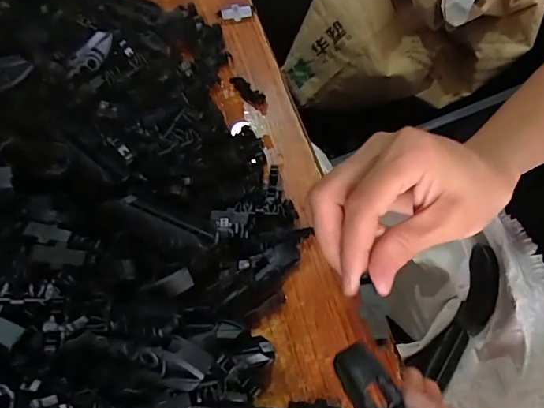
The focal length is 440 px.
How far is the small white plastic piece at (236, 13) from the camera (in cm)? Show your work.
Endpoints: (217, 12), (254, 12)
True span ≈ 3.3 cm
Span in the image = 254 - 217 = 37 px
Distance from the camera = focal length · true span / span in the image = 440 · 3.3 / 37 = 39.2 cm
